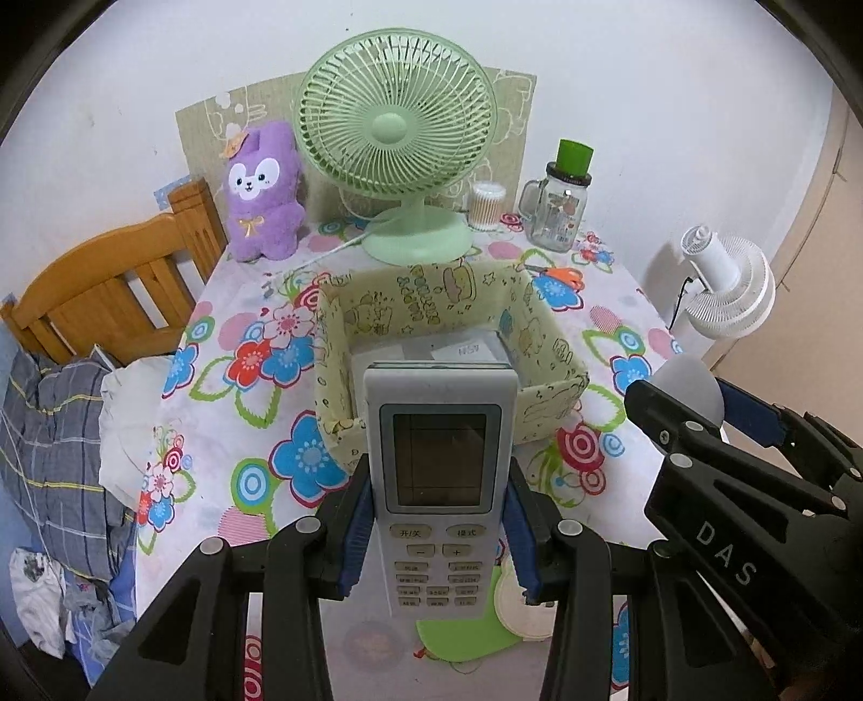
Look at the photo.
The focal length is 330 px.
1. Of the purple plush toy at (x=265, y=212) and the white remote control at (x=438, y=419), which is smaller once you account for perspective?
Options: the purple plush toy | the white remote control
the white remote control
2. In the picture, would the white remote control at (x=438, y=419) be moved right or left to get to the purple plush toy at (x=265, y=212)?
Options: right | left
left
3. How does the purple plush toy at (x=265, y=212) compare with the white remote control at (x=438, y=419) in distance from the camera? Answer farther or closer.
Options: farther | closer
farther
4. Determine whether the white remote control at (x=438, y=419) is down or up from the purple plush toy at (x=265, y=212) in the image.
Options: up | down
down
